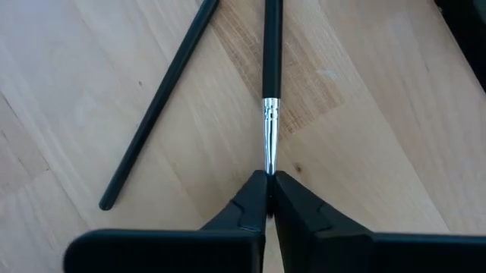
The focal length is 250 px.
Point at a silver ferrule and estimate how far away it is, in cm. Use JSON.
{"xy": [270, 102], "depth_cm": 8.5}
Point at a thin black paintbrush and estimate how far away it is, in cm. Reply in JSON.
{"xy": [156, 109], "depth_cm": 8.3}
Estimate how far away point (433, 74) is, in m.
0.086
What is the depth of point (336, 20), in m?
0.083
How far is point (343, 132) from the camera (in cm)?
8.7
